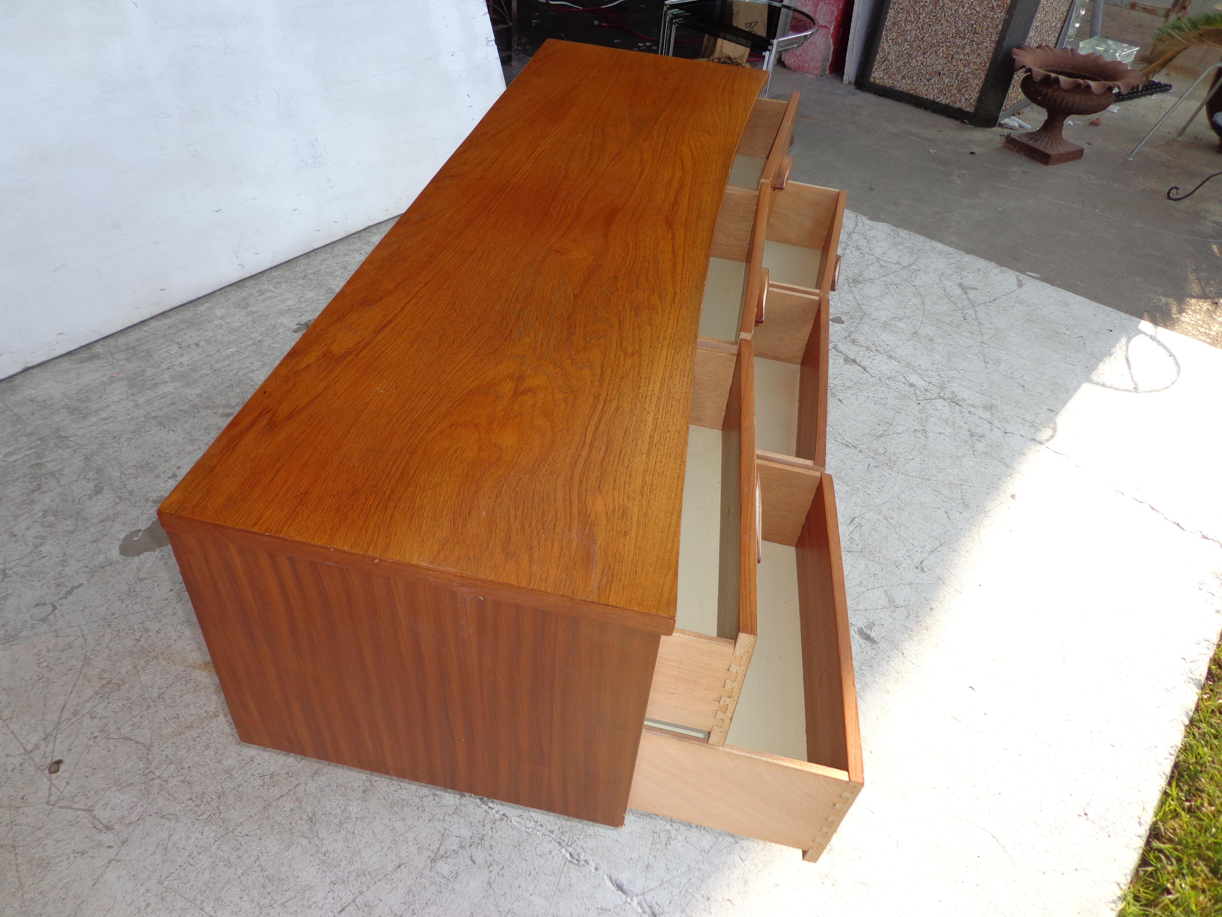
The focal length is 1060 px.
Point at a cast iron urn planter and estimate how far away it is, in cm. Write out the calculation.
Pixel: (1066, 95)
Edge pixels: (1018, 152), (1100, 55)
Span in pixels = sqrt((1100 - 1018)**2 + (152 - 55)**2) = 127 px
Physical span ~ 43.2 cm
Depth = focal length * physical span / span in pixels = 1060 * 43.2 / 127 = 360.6 cm
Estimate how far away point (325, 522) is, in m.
1.14
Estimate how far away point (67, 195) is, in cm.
220.7
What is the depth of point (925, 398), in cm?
240.8
